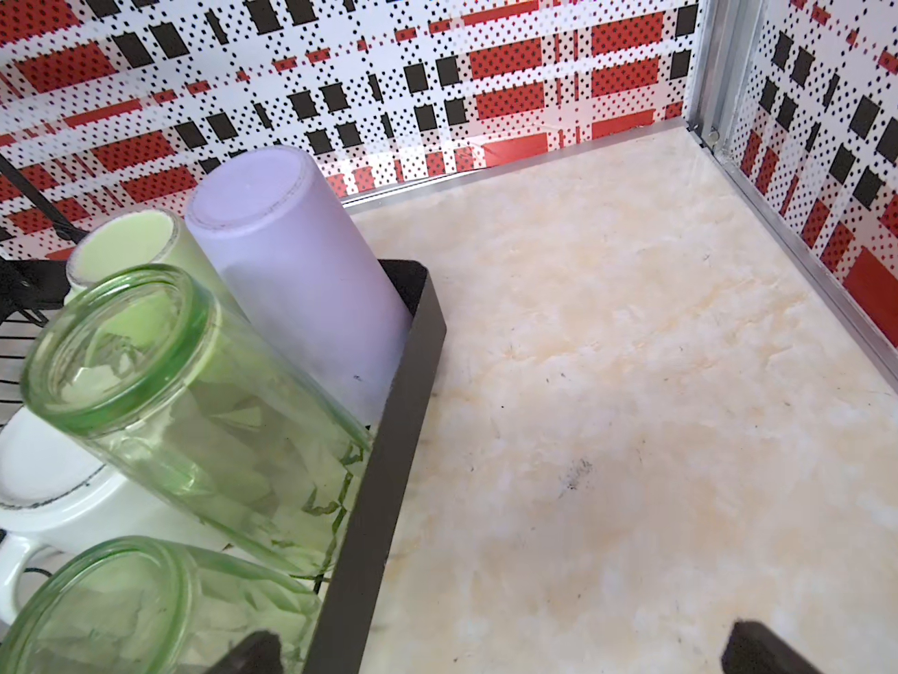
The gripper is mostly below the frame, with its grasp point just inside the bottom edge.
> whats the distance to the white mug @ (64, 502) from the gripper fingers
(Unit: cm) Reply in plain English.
The gap between the jaw tips and the white mug @ (64, 502) is about 21.6 cm.
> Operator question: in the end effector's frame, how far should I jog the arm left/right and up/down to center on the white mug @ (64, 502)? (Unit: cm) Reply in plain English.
The in-plane displacement from the gripper axis to the white mug @ (64, 502) amounts to 19.0 cm left and 3.6 cm down.
